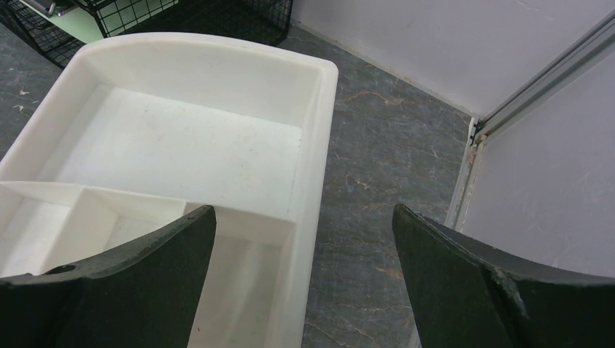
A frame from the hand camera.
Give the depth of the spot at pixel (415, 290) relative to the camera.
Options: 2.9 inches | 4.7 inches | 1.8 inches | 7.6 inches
4.7 inches
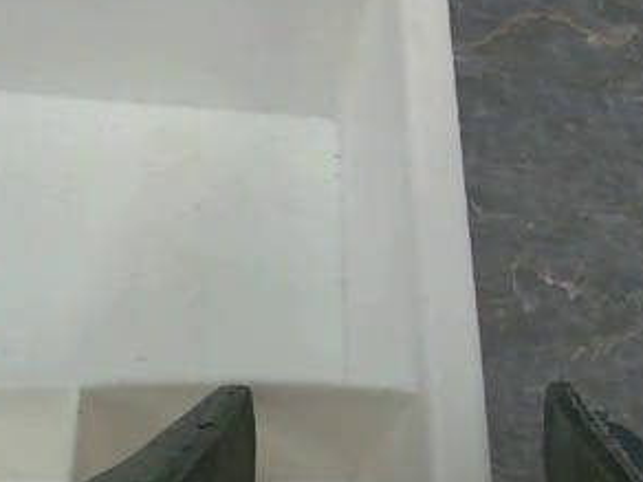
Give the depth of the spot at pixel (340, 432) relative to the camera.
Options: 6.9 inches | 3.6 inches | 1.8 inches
6.9 inches
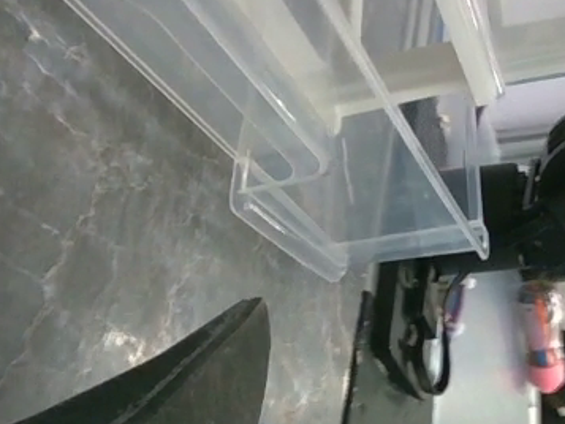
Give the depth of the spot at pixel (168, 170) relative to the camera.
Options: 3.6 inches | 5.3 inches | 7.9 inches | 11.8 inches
7.9 inches
